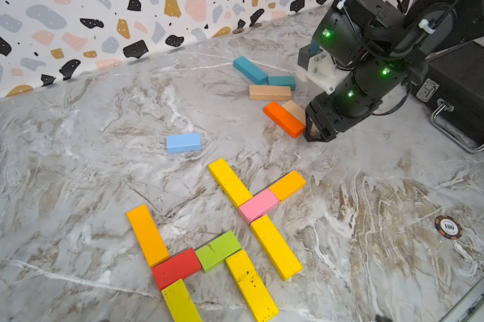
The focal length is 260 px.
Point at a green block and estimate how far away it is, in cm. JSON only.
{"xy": [222, 247], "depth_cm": 36.6}
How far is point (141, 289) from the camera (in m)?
0.34
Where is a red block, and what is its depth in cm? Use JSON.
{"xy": [181, 266], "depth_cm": 34.9}
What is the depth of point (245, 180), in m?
0.44
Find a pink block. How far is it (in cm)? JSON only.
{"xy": [264, 202], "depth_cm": 40.6}
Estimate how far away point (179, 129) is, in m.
0.49
